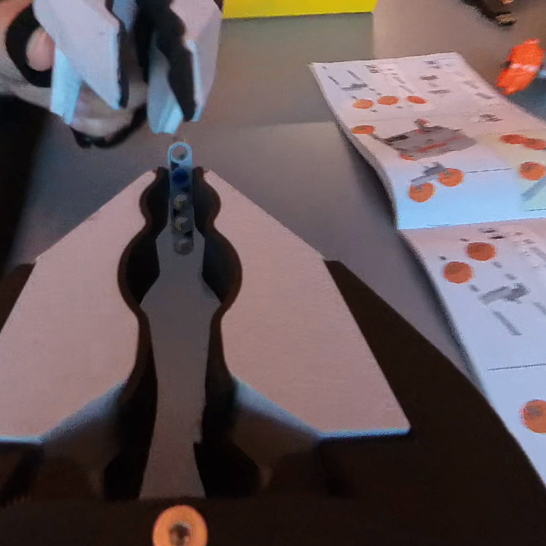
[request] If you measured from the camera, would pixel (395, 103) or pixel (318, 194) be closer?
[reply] pixel (318, 194)
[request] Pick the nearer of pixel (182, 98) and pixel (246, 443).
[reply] pixel (246, 443)
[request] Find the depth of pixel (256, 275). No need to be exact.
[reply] around 9 cm
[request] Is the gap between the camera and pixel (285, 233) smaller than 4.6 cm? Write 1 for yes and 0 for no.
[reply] 0
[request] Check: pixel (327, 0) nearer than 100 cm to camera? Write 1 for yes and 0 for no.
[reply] 1
